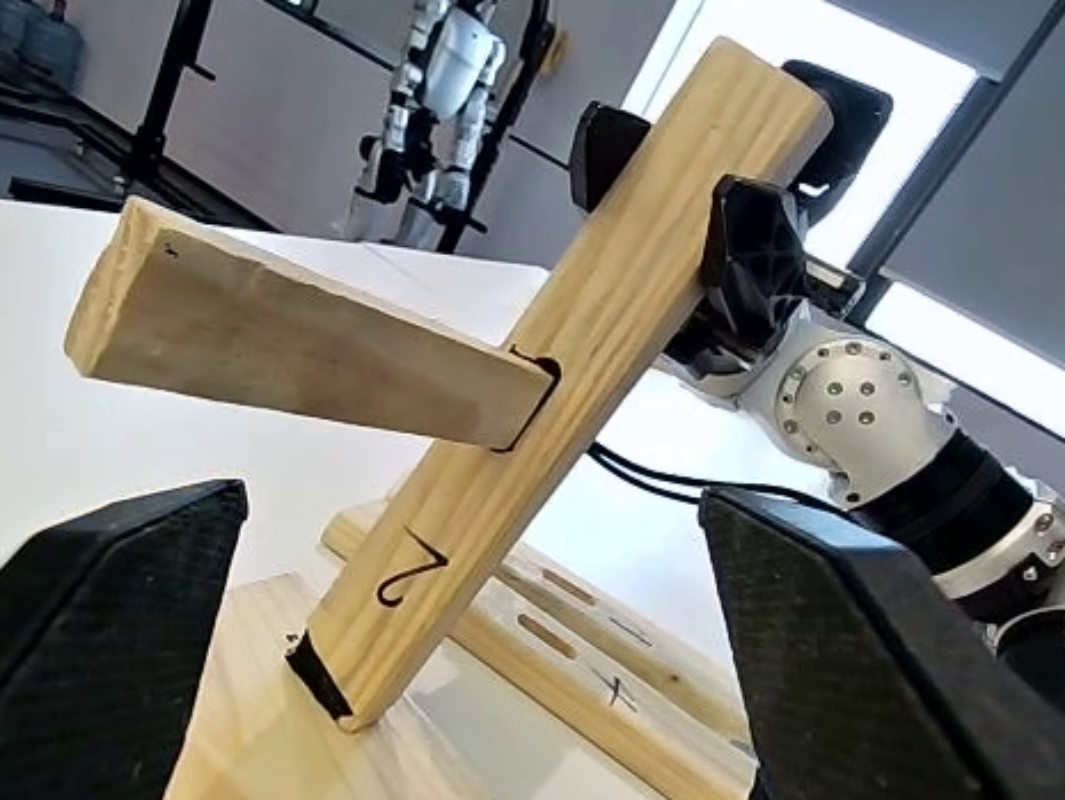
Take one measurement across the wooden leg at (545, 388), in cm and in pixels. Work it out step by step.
Actual size: about 23.2 cm
Edge pixels: (316, 695), (780, 75)
Size in the image = sqrt((780 - 316)^2 + (695 - 75)^2) = 774 px
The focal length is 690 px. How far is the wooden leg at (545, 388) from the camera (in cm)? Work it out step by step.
Depth = focal length * actual size / size in the image = 690 * 23.2 / 774 = 20.7 cm
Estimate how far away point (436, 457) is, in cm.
22.2
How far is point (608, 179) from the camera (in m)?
0.22
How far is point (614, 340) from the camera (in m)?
0.21
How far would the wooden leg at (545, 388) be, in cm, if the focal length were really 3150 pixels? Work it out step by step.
Depth = focal length * actual size / size in the image = 3150 * 23.2 / 774 = 94.4 cm
